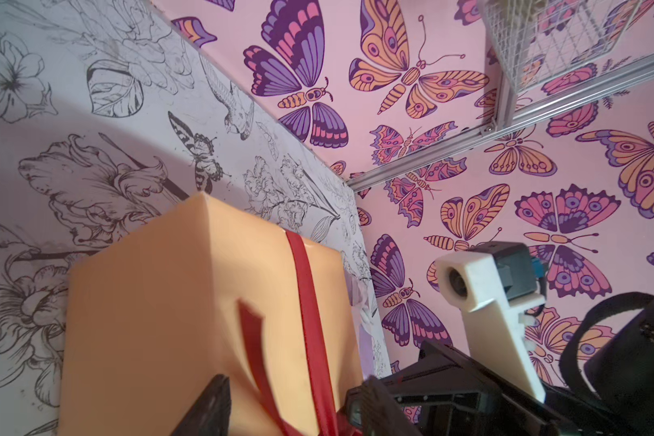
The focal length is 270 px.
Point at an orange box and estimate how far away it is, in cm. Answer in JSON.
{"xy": [153, 326], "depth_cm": 13.3}
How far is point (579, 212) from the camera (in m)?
0.586
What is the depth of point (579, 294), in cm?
56.5
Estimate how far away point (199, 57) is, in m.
0.363
